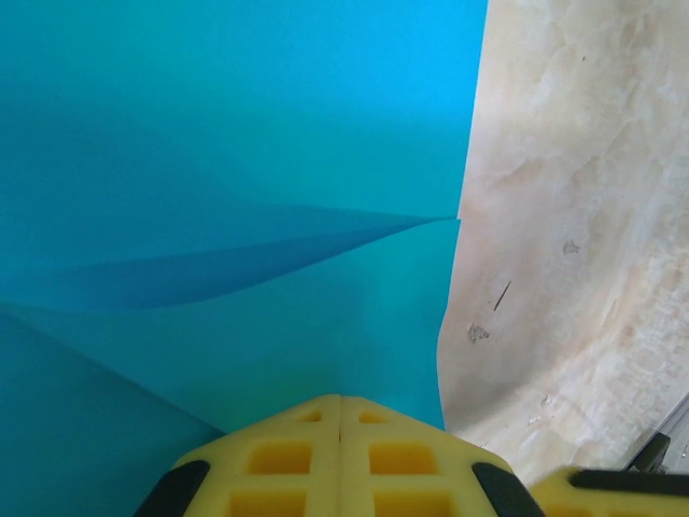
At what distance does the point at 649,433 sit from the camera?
36.7cm

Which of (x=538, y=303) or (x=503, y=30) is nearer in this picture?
(x=503, y=30)

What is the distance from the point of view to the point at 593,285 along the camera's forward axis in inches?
6.76

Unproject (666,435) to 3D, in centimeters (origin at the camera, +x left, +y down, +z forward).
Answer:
(-31.9, 16.8, 40.5)

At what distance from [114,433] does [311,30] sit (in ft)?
0.23

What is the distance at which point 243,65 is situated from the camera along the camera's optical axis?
60 mm

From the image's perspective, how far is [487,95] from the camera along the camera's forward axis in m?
0.09

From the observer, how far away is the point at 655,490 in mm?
85

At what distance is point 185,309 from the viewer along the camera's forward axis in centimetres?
6.6

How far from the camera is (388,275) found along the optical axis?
92 millimetres

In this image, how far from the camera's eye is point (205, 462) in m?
0.06

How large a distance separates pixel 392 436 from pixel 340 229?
38 millimetres

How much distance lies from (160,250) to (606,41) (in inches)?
5.24

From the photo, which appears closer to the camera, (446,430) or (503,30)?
(503,30)

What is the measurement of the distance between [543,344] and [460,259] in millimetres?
74

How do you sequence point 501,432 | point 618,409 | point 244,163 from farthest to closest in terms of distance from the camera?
point 618,409, point 501,432, point 244,163

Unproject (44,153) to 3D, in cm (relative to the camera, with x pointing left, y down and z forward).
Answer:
(3.4, -1.3, 4.9)

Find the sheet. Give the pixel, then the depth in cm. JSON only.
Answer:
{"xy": [237, 140], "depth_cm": 6.3}
